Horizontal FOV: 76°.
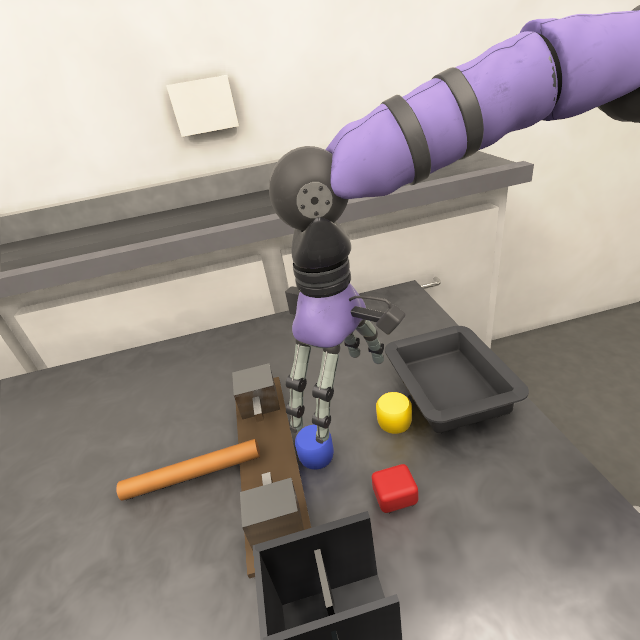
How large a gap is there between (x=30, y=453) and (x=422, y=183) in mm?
1135

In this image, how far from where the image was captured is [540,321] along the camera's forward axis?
81.92 inches

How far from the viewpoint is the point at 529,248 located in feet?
6.005

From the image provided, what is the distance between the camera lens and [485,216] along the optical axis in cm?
127.3

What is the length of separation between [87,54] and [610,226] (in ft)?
7.011

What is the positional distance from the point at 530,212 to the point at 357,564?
170.0cm

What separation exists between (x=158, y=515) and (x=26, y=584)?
17.8 cm

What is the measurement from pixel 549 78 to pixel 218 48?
117.3cm

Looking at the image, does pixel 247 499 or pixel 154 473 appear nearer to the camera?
pixel 247 499

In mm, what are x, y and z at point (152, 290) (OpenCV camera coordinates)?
(-477, -84, 1159)

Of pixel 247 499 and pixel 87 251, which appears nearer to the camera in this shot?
pixel 247 499

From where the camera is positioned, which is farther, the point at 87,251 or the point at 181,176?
the point at 181,176

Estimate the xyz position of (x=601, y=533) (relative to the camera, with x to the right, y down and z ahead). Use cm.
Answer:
(34.6, 26.2, 50.0)

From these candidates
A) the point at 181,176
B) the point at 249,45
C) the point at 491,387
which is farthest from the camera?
the point at 181,176

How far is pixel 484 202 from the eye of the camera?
4.276 feet

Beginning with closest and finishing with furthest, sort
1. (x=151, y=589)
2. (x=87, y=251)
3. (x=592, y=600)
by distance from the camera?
(x=592, y=600), (x=151, y=589), (x=87, y=251)

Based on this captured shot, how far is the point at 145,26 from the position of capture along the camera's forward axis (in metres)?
1.145

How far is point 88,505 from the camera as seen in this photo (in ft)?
2.100

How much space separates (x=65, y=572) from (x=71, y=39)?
1.301 metres

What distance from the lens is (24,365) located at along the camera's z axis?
1.201 meters

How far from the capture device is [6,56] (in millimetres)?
1114

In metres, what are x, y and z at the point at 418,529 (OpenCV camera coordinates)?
(0.130, 0.276, 0.536)

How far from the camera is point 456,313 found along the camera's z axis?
144.9cm
